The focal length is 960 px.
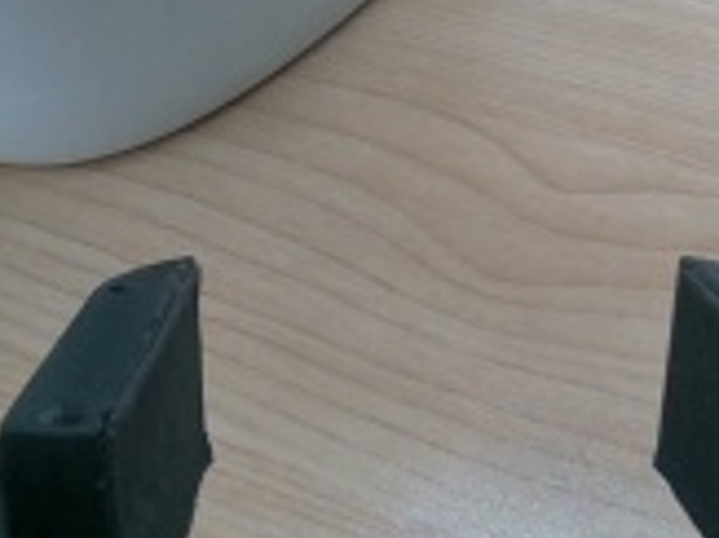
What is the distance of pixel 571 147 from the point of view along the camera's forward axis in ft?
0.623

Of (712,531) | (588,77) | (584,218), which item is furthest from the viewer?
(588,77)

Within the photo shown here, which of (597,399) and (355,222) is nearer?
(597,399)

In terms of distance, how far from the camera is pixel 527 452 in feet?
0.491

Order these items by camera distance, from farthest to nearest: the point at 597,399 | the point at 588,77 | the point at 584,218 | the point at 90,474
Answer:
the point at 588,77, the point at 584,218, the point at 597,399, the point at 90,474

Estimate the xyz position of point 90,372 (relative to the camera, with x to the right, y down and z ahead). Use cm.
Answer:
(-2.2, 0.8, 7.7)

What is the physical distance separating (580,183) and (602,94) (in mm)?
26

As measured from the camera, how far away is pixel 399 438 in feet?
0.503

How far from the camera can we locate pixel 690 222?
0.575 ft

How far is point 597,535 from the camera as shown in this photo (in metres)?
0.140

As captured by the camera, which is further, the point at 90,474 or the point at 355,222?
the point at 355,222

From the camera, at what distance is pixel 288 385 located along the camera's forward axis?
0.531ft

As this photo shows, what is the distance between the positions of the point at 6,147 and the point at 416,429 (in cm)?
10.1

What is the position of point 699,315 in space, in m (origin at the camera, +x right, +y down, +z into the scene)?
(0.033, 0.005, 0.095)

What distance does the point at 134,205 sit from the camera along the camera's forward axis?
0.193 meters

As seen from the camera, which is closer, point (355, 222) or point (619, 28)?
point (355, 222)

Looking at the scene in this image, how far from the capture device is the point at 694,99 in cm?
19.5

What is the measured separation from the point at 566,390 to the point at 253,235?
66 millimetres

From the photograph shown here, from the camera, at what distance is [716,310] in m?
0.090

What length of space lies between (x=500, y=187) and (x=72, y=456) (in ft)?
0.424

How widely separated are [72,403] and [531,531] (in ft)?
0.290

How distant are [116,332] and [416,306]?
0.091m

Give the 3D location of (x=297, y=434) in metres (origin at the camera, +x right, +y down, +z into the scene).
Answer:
(-0.010, 0.027, 0.156)
